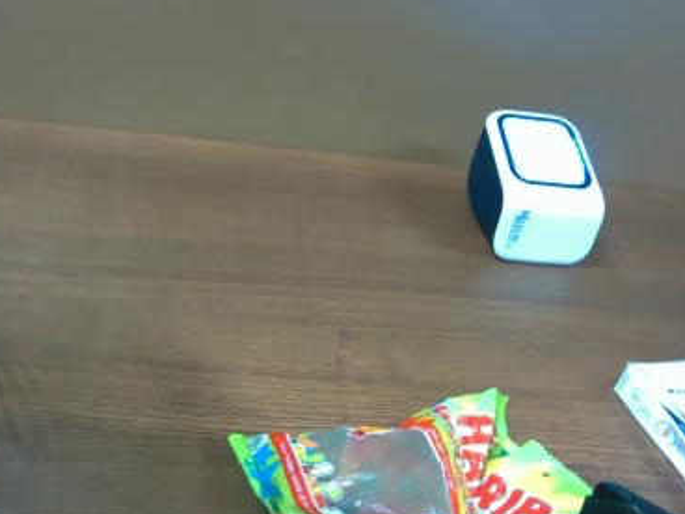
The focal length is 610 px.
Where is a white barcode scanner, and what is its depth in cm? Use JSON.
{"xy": [538, 205], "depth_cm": 48.4}
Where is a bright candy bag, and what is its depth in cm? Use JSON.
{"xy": [423, 509], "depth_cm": 27.0}
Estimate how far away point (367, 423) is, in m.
0.360
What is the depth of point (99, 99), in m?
0.603
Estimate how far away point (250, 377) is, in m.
0.377
